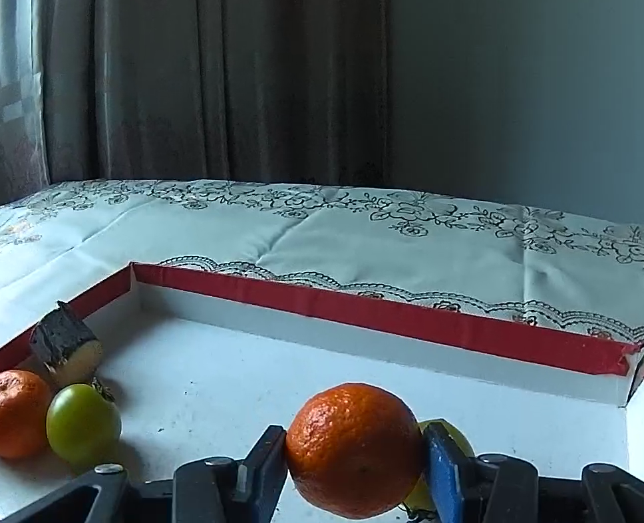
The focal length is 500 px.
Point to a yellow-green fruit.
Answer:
(461,434)

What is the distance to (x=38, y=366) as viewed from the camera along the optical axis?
9.61 inches

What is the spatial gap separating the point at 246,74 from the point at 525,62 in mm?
597

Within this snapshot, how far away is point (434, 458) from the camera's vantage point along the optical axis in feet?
0.357

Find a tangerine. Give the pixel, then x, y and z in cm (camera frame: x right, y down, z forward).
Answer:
[356, 451], at (0.8, 4.5, 11.3)

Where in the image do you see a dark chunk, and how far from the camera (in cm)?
[66,345], 23.0 cm

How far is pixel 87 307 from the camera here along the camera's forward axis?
285 millimetres

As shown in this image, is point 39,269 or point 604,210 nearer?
point 39,269

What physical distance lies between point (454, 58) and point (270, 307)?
39.77 inches

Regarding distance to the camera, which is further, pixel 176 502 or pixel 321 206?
pixel 321 206

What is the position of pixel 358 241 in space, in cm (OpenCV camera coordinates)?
(3.1, -1.7, 42.3)

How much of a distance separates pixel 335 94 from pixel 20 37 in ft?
2.403

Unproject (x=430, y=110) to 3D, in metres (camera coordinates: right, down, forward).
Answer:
(0.261, -0.377, 1.177)

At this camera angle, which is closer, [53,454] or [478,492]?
[478,492]

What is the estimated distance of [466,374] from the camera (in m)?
0.241

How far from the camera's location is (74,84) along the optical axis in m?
0.718

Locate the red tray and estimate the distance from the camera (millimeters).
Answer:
(379, 305), 257 millimeters

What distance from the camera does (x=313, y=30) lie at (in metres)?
1.089

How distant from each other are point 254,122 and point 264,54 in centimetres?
14.2

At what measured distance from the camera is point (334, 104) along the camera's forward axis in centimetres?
117.4

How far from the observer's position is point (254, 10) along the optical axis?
0.892 meters
